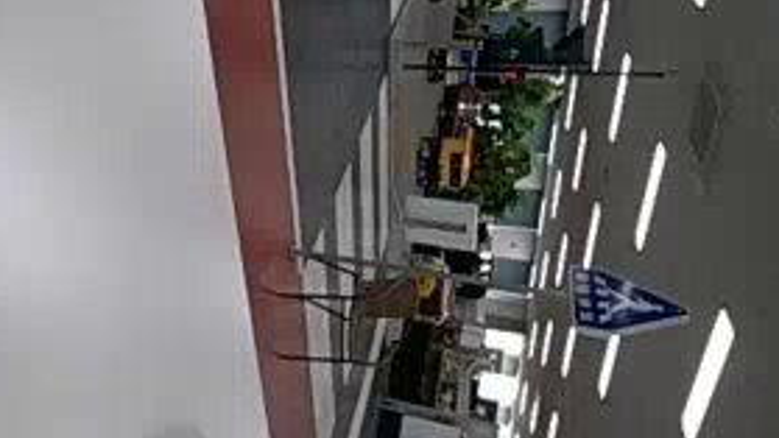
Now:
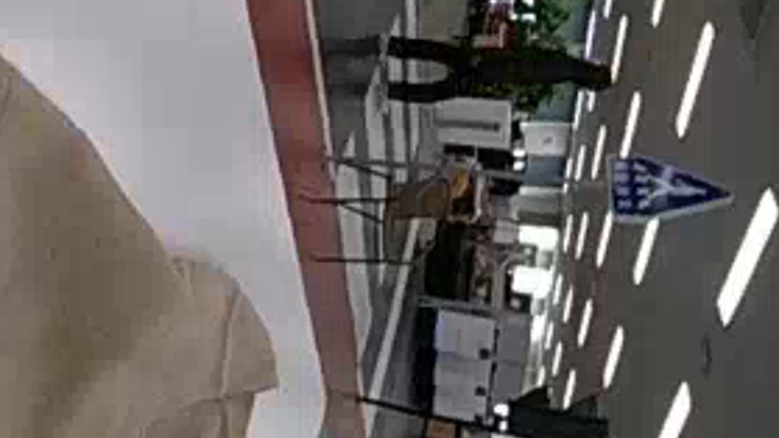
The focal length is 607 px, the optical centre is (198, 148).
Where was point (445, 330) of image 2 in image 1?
[409, 437]
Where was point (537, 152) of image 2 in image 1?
[503, 255]
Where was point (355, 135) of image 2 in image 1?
[325, 231]
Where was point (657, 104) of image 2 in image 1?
[616, 217]
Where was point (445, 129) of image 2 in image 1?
[413, 229]
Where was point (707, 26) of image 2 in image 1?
[660, 145]
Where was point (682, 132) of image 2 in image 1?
[640, 246]
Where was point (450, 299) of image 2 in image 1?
[415, 404]
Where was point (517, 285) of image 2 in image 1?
[483, 392]
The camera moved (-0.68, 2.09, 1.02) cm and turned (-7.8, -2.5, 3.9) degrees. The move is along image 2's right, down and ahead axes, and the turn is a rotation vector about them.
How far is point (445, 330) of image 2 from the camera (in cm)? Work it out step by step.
Match in image 1: (409, 437)
Lens distortion: small
Corrected for the turn = (409, 437) rotated by (7.8, 2.5, -3.9) degrees = (443, 330)
Parallax in x = 443 - 445 = -2 px, too small to triangulate
Depth by eye: about 845.2 cm
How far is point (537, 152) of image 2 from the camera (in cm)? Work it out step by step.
Match in image 1: (503, 255)
Lens distortion: small
Corrected for the turn = (503, 255) rotated by (7.8, 2.5, -3.9) degrees = (537, 151)
Parallax in y = 151 - 152 = -1 px, too small to triangulate
Depth by eye: about 1004.0 cm
